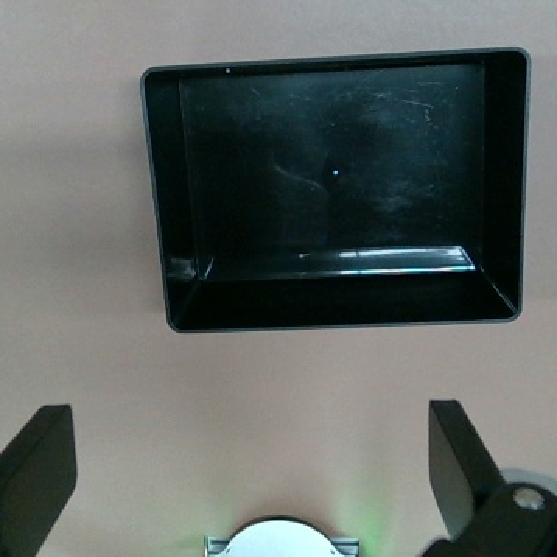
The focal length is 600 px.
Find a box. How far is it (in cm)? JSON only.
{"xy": [335, 190], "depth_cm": 62.5}
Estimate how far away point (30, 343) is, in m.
0.678
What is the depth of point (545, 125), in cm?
59.8
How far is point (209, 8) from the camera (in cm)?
58.4
